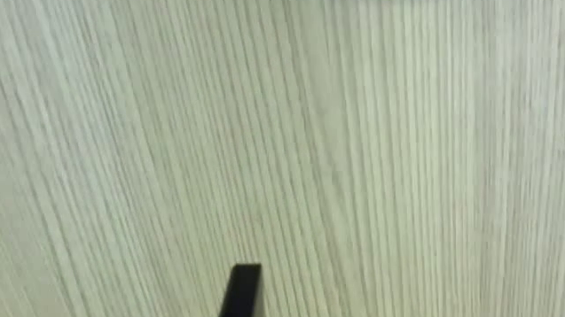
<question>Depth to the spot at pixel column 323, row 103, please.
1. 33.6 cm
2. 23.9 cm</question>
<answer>1. 33.6 cm</answer>
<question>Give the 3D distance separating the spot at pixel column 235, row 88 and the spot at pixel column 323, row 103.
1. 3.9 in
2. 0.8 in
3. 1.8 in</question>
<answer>3. 1.8 in</answer>
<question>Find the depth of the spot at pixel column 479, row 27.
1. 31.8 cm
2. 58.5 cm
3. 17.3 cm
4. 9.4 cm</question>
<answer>1. 31.8 cm</answer>
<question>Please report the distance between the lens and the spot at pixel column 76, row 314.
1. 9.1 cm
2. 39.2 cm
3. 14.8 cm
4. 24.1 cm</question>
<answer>2. 39.2 cm</answer>
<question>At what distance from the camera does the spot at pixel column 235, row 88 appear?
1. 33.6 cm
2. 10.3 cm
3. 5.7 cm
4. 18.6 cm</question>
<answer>1. 33.6 cm</answer>
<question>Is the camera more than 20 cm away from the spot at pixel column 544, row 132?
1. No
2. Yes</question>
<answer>2. Yes</answer>
